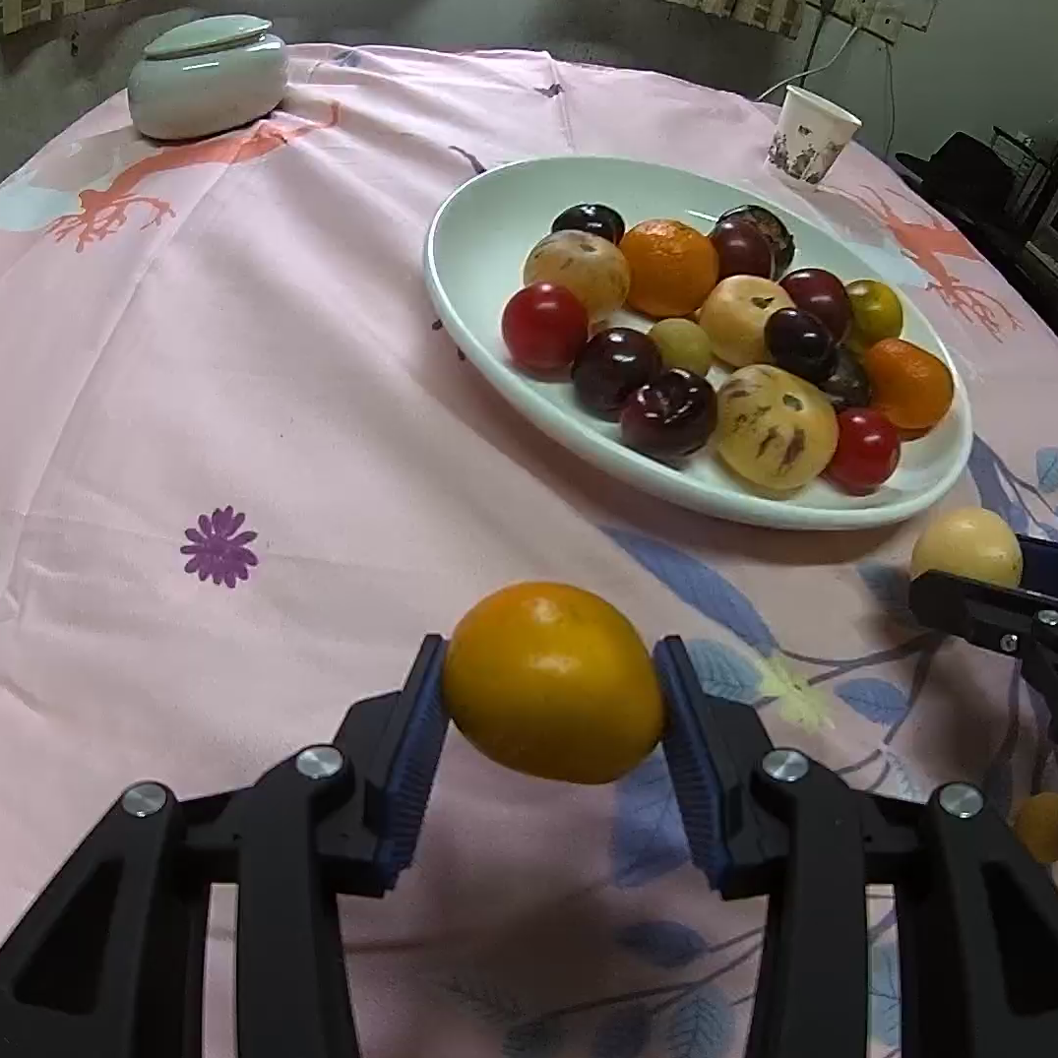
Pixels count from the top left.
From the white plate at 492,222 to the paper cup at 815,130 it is 13.2 inches.
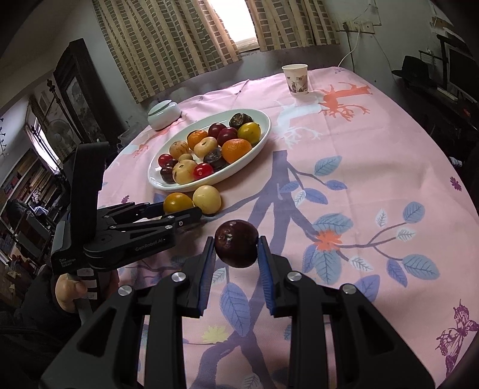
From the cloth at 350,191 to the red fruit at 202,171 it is 7.9 inches.
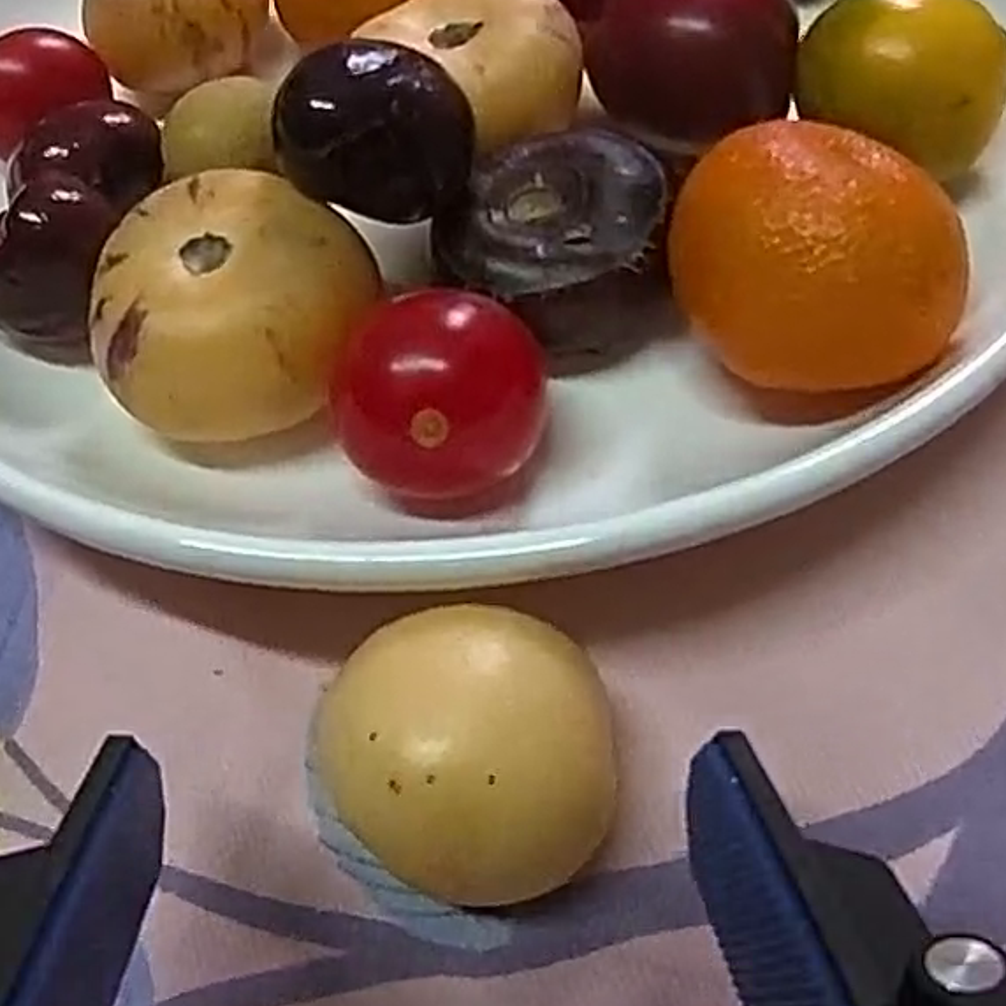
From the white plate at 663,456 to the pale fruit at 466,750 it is 2.5 inches.
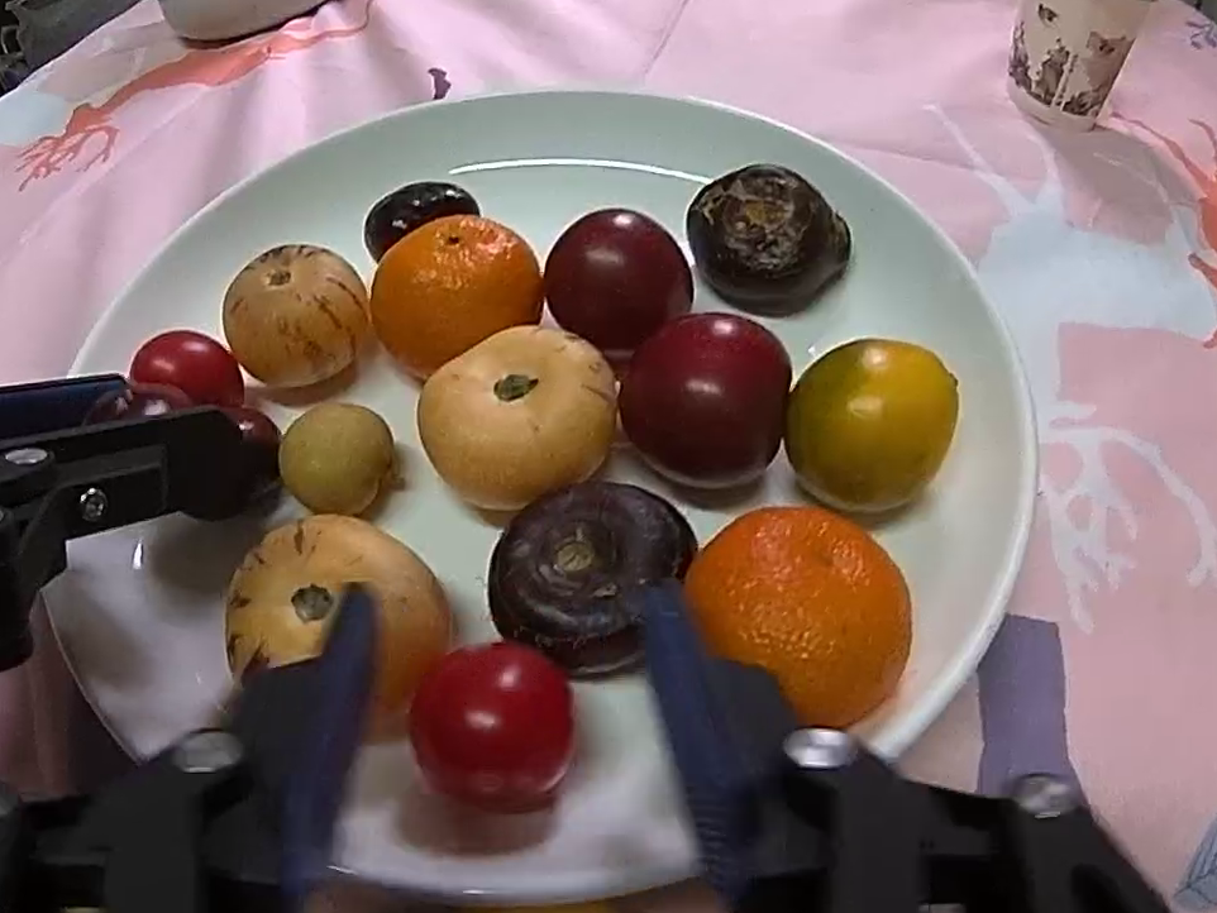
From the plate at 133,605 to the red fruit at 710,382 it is 5.7 inches.
